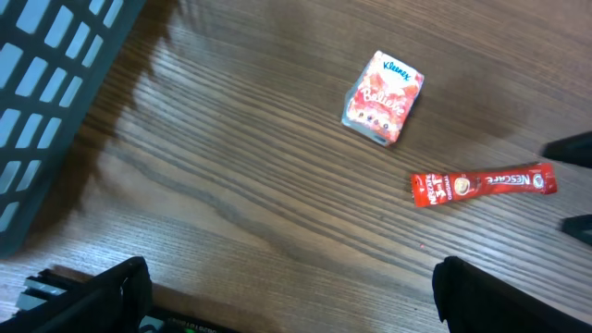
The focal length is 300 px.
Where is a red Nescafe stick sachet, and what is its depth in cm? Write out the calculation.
Position in the image: (483, 183)
Edge pixels: (411, 190), (555, 178)
Span in pixels = sqrt((555 - 411)**2 + (190 - 178)**2) = 144 px
Real span ~ 15.2 cm
Distance = focal length * real span / span in pixels = 300 * 15.2 / 144 = 31.7 cm
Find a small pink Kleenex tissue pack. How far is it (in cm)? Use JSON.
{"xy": [384, 99], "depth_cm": 27.8}
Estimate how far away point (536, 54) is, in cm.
32.2
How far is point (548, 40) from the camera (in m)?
0.324
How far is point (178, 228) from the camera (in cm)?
28.8
